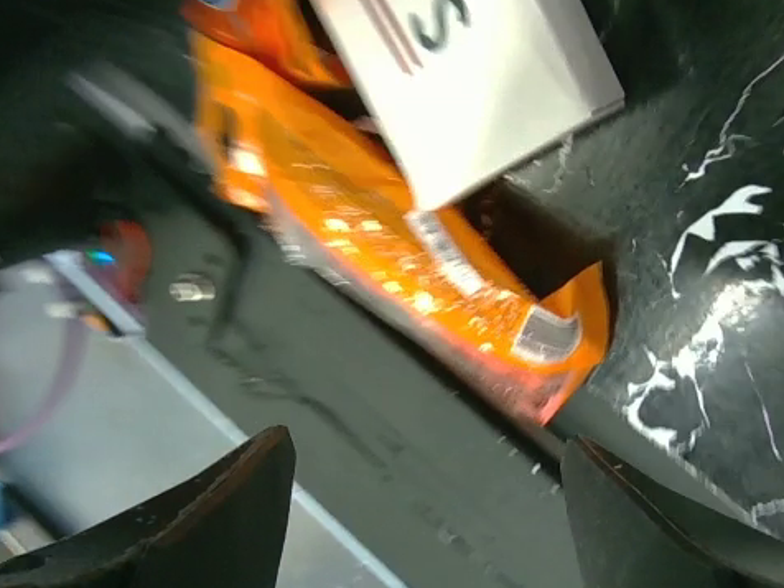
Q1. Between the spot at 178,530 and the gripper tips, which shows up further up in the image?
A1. the gripper tips

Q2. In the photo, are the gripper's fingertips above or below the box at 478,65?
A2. below

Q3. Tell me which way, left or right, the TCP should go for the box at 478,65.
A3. right

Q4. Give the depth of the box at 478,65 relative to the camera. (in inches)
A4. 6.4 inches

